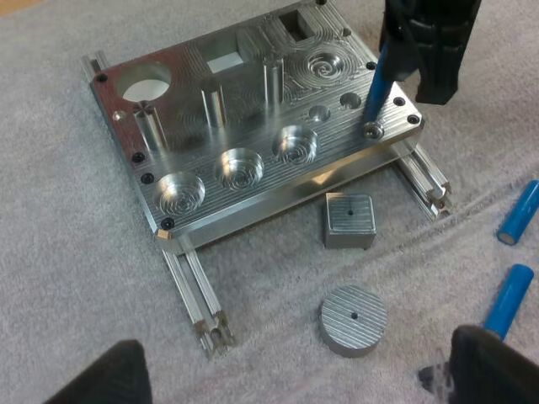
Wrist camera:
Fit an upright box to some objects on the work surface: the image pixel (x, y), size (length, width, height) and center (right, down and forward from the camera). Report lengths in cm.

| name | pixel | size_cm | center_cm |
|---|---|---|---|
| metal cube block | [349, 219] | [4.1, 4.0, 2.9] | [6.6, 1.9, 43.5] |

